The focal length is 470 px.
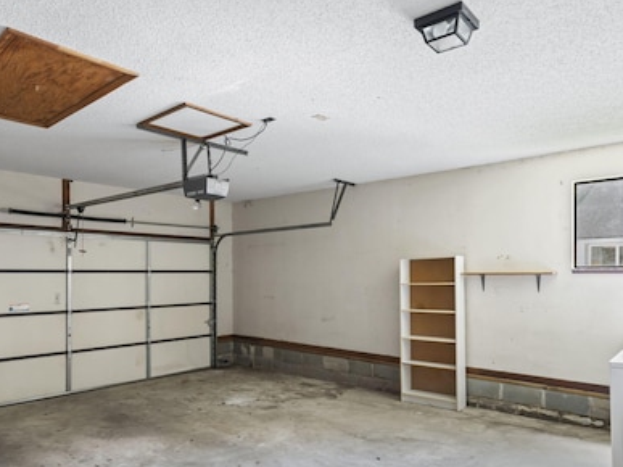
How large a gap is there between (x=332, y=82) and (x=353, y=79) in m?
0.13

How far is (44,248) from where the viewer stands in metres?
5.33

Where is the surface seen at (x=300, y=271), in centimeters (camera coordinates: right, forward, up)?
(-18, 679, -56)

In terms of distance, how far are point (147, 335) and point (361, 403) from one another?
3.02 m

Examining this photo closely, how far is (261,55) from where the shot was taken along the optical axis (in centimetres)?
261

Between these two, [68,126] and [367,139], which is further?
[367,139]

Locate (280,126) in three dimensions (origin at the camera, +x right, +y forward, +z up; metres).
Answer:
(-0.26, 3.81, 0.83)

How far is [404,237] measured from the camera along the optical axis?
5828 millimetres

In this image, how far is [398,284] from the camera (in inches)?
232

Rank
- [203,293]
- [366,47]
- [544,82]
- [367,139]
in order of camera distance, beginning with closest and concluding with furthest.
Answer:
[366,47] < [544,82] < [367,139] < [203,293]

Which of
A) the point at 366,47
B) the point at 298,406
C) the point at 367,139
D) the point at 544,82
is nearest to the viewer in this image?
the point at 366,47

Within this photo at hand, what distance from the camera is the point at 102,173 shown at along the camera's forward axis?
205 inches

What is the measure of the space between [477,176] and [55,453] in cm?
482

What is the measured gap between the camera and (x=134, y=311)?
6128 mm

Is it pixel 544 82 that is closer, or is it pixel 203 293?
pixel 544 82

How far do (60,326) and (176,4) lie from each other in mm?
4600

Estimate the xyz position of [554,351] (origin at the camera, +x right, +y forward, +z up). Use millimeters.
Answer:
(2312, 4750, -1154)

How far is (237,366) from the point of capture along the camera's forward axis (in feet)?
23.7

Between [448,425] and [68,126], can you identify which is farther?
[448,425]

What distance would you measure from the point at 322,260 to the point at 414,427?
8.96 feet

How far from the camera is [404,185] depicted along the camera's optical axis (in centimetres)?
588

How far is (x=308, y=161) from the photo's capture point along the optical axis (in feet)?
16.5

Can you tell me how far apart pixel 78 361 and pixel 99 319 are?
0.57 m
